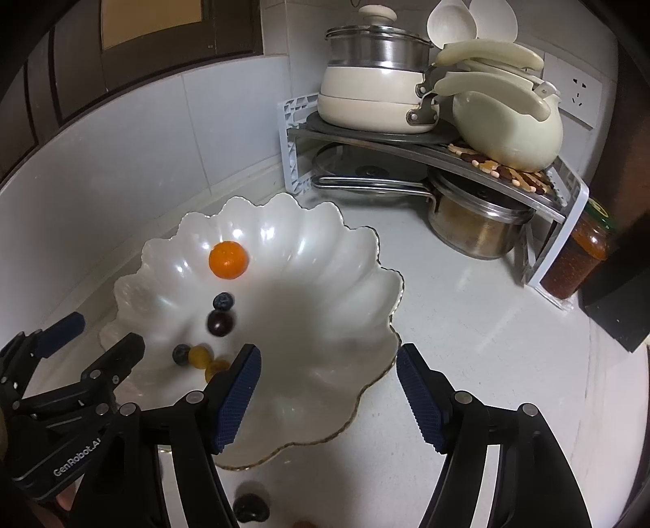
Find the distance between pixel x=389, y=416 and the camera. (in m) Number only.
0.185

What's the camera depth reading for pixel x=384, y=479 in m? Number only.
0.148

depth of pixel x=515, y=281
(in m) Number only.
0.278

Please tell me the depth of pixel x=508, y=264 as seen from the camera. (in m) Number only.
0.298

depth from camera for pixel x=149, y=333
(in m) Number only.
0.207

Tell me the distance between the camera and pixel x=153, y=271. (in m) Number only.
0.234

How far is pixel x=196, y=401 from where the picture was taken in m? Number only.
0.068

